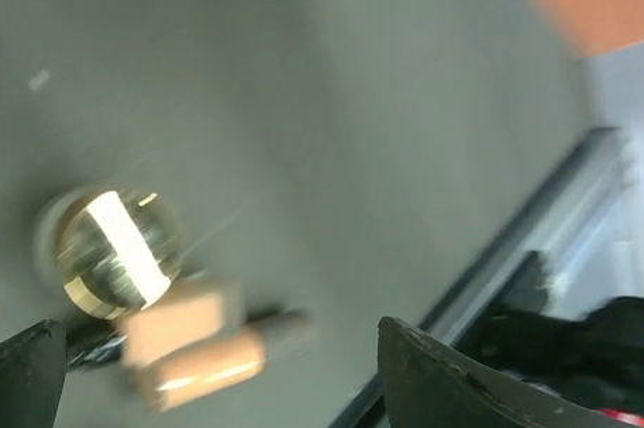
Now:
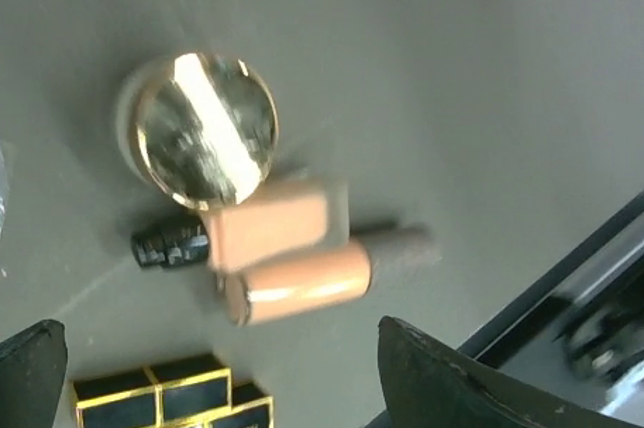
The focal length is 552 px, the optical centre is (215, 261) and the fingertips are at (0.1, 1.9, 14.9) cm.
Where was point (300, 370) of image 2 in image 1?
out of view
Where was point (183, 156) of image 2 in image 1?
[100, 274]
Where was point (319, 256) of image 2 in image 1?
[220, 344]
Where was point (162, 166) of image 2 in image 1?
[82, 284]
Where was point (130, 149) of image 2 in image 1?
[51, 271]
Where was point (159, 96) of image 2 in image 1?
[79, 227]
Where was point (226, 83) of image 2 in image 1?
[138, 212]
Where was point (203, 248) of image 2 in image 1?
[115, 349]
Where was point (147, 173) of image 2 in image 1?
[67, 291]
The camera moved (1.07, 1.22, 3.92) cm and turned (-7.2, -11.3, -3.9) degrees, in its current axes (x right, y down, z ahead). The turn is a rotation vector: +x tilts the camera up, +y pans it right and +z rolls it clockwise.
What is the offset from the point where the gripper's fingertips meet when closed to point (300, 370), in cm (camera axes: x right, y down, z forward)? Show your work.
In image 1: out of view, so can't triangulate
Estimated depth ≈ 31.1 cm
Right of the camera = (x − centre x) × depth ÷ focal length = (300 − 215) × 31.1 ÷ 552 = 4.8 cm
Down from the camera = (y − centre y) × depth ÷ focal length = (370 − 261) × 31.1 ÷ 552 = 6.1 cm
Offset = (right, down, depth) − fingertips = (4.8, 6.1, 31.1) − (0.1, 1.9, 14.9) = (4.7, 4.2, 16.2) cm
Between the fingers? no
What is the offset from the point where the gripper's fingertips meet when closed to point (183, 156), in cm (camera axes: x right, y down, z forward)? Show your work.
In image 1: (100, 274)
Lens distortion: small
Without the rotation = (100, 274) rotated by (7.2, 11.3, 3.9) degrees = (212, 201)
Parallax in y = 201 − 156 = 45 px
Pixels from centre = 201 − 261 = -60 px
Depth = (focal length × move down − pixels from centre × move ahead) ÷ parallax = (552 × 1.22 − (-60) × 3.92) ÷ 45 = (673.44 − (-235.2)) ÷ 45 = 908.64 ÷ 45 = 20.2 cm
Right of the camera = (x − centre x) × depth ÷ focal length = (183 − 215) × 20.2 ÷ 552 = -1.2 cm
Down from the camera = (y − centre y) × depth ÷ focal length = (156 − 261) × 20.2 ÷ 552 = -3.8 cm
Offset = (right, down, depth) − fingertips = (-1.2, -3.8, 20.2) − (0.1, 1.9, 14.9) = (-1.3, -5.7, 5.3) cm
Between the fingers? no
